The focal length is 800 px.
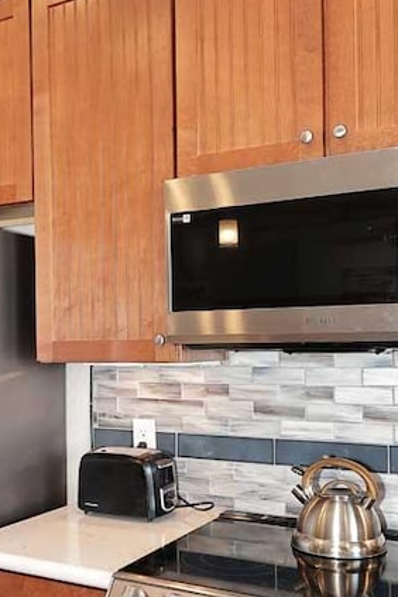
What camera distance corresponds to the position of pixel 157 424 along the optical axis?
241cm

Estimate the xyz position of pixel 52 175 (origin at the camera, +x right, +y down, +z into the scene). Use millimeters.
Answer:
(-405, -338, 2208)

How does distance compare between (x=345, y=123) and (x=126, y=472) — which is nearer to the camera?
(x=345, y=123)

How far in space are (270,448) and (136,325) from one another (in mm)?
521

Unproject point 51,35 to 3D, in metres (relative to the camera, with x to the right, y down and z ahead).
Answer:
(-0.41, -0.72, 2.22)

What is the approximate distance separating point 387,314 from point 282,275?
0.26 m

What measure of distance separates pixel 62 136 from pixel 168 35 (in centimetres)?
39

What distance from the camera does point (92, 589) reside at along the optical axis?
1750 mm

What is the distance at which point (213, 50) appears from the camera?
6.55ft

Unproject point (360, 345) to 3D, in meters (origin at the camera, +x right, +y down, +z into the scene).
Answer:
(0.37, 0.11, 1.89)

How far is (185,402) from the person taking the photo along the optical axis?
2.37 metres

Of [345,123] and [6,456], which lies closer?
[345,123]

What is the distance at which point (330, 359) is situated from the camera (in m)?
2.16

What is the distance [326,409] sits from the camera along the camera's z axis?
7.08 feet

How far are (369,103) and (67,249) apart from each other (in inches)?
33.9

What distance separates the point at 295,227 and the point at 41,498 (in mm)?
1166

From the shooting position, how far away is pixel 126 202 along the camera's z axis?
2.10m

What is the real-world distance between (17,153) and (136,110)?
41 cm

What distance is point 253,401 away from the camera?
2263mm

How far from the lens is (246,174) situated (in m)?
1.90
